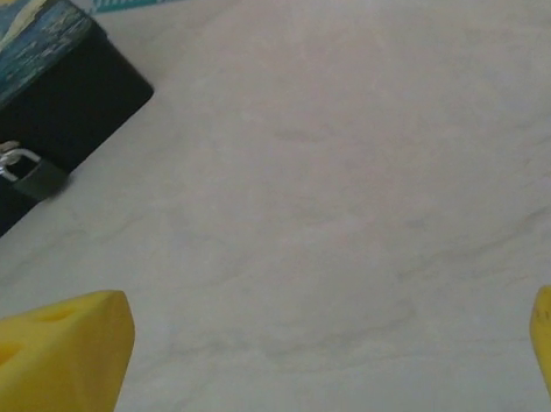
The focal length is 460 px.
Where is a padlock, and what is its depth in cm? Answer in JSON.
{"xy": [44, 179], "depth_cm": 37.5}
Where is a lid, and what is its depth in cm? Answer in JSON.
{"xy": [27, 27], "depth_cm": 38.9}
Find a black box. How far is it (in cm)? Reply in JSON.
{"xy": [42, 77], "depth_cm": 34.8}
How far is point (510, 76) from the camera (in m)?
0.322
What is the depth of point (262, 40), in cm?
42.2
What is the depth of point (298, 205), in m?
0.316
